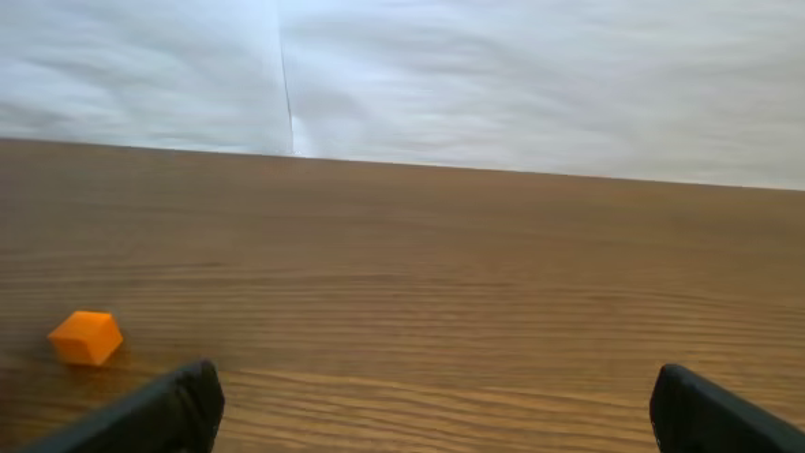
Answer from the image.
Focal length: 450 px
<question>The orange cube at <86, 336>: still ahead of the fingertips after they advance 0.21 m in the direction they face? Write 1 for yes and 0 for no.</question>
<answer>0</answer>
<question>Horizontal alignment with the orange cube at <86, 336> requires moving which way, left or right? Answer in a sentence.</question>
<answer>To bring the tool in line with the orange cube at <86, 336>, nudge it left.</answer>
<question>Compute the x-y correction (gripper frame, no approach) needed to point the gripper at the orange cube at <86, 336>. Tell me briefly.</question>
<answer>It's 0.243 m left and 0.123 m down.</answer>
